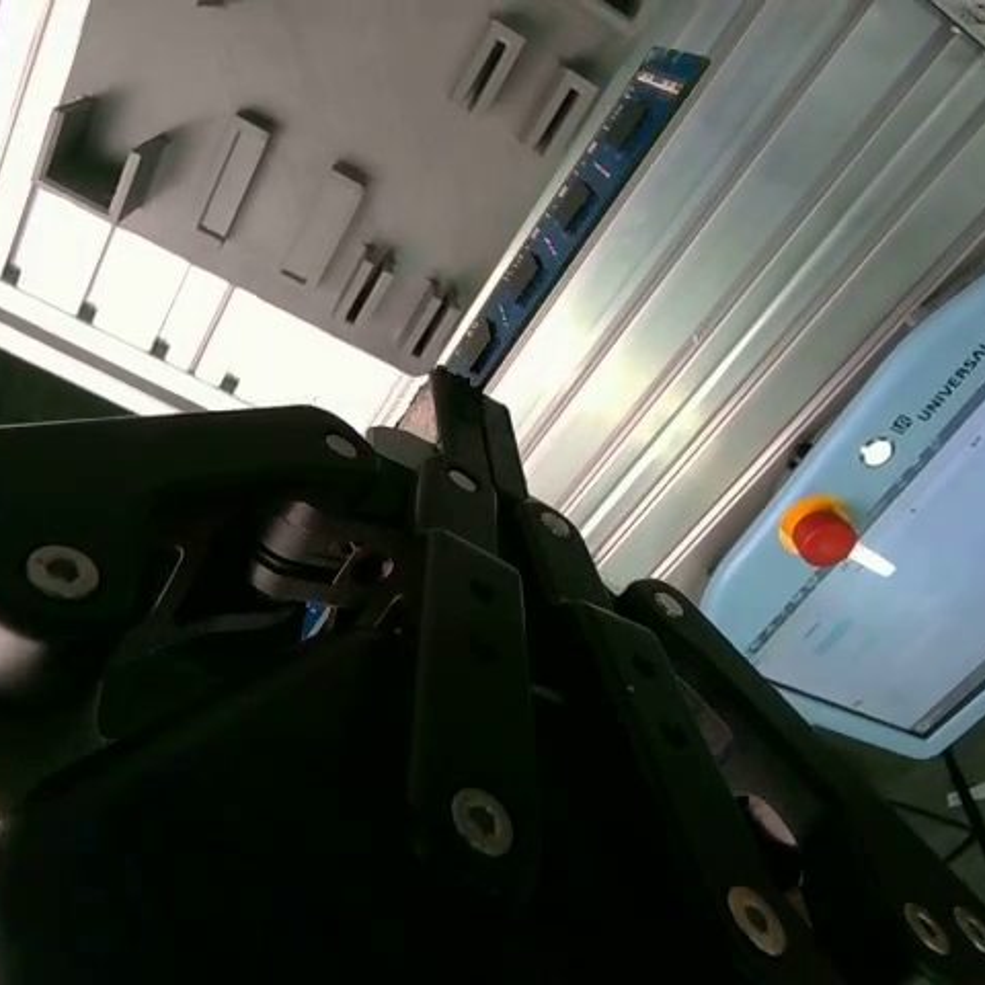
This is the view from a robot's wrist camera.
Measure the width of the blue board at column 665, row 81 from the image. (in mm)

11 mm

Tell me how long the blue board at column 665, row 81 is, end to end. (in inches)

3.2 in

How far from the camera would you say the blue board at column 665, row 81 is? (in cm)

16.3 cm

